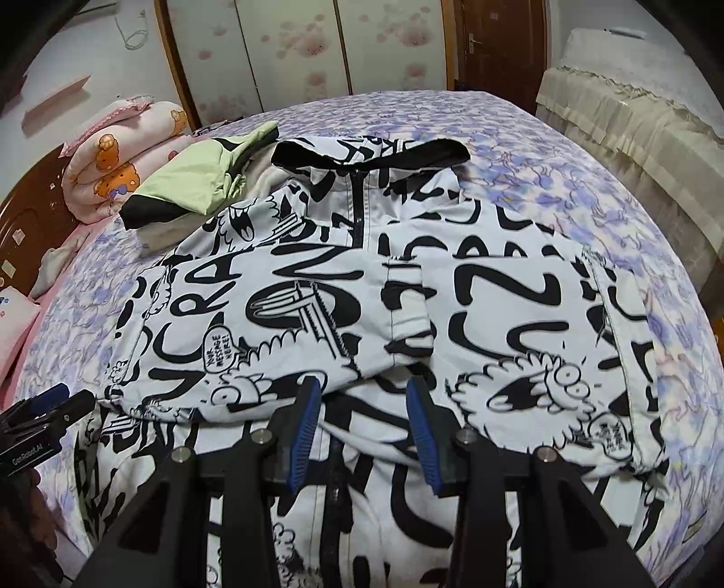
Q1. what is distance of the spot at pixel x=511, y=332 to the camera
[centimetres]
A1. 21.2 centimetres.

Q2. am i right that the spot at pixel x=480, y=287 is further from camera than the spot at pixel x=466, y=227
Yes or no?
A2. No.

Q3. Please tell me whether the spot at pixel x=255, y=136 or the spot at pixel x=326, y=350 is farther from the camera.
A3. The spot at pixel x=255, y=136.

